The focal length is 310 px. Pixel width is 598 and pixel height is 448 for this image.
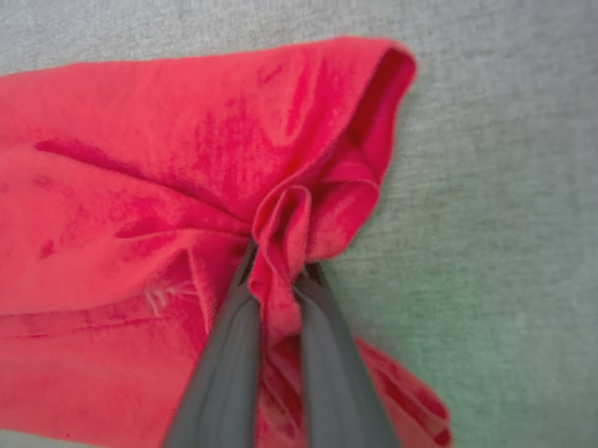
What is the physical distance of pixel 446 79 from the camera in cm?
9.1

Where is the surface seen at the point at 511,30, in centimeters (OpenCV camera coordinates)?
(6.1, -5.5, 8.8)

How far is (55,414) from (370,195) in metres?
0.152

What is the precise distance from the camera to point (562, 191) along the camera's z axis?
85 mm

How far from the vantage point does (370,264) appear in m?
0.094

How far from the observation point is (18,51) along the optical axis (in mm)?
124

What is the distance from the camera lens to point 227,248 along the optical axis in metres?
0.094

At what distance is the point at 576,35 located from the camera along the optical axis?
85 millimetres

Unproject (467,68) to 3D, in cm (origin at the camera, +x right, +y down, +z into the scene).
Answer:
(4.8, -4.5, 9.0)

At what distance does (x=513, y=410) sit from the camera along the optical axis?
8.9 centimetres

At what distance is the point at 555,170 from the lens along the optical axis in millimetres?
86

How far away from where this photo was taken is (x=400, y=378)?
0.090m

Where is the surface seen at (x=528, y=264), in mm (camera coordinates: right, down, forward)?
(63, 11, 87)

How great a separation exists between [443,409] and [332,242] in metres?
0.057

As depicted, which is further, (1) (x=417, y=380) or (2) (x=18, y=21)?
(2) (x=18, y=21)

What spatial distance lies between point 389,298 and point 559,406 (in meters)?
0.054

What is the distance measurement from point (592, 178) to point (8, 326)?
21.2 cm

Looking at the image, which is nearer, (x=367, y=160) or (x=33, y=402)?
(x=367, y=160)

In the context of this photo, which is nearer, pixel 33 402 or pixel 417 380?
pixel 417 380

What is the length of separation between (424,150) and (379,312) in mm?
50
